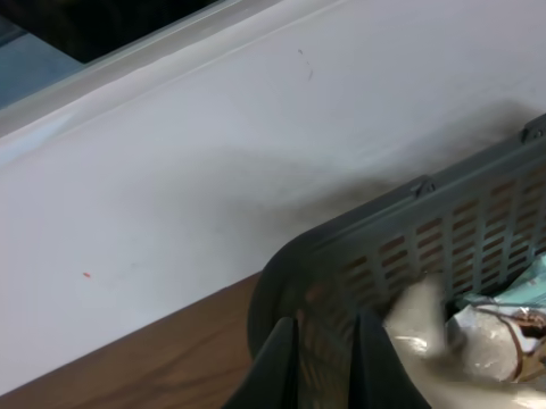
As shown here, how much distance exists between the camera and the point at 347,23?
361 mm

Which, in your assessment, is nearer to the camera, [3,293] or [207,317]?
[3,293]

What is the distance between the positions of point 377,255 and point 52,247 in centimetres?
38.1

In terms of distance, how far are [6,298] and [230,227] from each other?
29.6cm

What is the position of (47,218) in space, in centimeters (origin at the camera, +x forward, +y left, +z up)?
(42.7, 24.9, -1.6)

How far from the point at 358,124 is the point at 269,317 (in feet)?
0.964

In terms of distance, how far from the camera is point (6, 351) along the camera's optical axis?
1.881ft

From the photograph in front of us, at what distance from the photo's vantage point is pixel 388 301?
35.6 cm

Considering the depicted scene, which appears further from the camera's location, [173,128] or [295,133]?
[295,133]

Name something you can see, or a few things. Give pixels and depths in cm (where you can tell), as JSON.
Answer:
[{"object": "white wall", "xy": [220, 170], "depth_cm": 44.8}, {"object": "cream packet", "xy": [435, 330]}]

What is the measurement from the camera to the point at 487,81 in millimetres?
476

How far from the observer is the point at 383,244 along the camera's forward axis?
11.50 inches

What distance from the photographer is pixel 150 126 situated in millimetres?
381

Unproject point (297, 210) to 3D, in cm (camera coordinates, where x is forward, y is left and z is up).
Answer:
(54.2, -3.7, -0.9)

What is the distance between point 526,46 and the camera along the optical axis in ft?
1.486

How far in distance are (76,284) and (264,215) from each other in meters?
0.268

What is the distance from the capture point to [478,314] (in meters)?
0.347

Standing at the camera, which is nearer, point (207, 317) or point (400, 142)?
point (400, 142)
